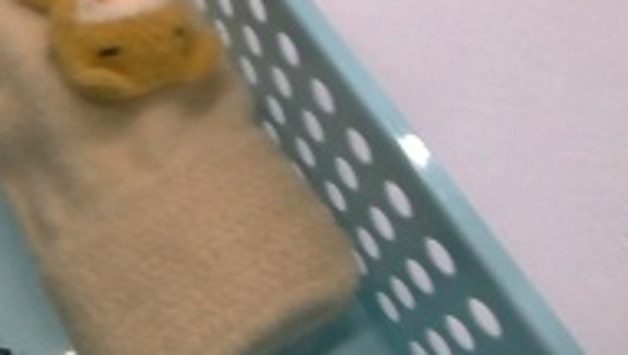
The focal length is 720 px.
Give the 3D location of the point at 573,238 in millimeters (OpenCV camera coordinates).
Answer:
(82, 19, 239)

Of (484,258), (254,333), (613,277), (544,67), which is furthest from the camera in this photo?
(544,67)

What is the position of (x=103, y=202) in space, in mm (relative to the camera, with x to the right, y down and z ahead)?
(-55, 6, 182)

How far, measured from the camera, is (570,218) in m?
0.242

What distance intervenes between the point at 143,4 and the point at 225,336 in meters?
0.086

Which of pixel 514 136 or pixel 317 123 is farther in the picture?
pixel 514 136

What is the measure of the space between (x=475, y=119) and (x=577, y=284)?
2.43 inches

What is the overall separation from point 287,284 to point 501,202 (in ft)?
0.308

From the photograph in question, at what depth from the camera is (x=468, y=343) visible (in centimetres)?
17.0

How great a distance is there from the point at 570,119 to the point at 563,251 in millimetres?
48

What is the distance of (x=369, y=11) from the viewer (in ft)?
0.868

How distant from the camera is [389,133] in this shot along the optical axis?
0.154 metres

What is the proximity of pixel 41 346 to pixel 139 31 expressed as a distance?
0.097 meters

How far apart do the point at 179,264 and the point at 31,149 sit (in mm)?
55

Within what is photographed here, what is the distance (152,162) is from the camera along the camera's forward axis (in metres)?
0.186

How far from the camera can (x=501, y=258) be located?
0.148m

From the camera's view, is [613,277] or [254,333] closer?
[254,333]

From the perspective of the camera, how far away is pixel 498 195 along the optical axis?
0.242m

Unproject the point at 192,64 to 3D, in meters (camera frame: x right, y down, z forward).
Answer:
(-0.033, -0.030, 0.186)

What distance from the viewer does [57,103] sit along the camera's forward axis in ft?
0.608

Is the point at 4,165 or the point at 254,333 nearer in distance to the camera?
the point at 254,333

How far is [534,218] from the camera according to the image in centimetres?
24.0

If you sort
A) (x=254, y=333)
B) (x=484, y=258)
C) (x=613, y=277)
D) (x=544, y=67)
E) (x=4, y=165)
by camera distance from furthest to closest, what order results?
(x=544, y=67), (x=613, y=277), (x=4, y=165), (x=254, y=333), (x=484, y=258)
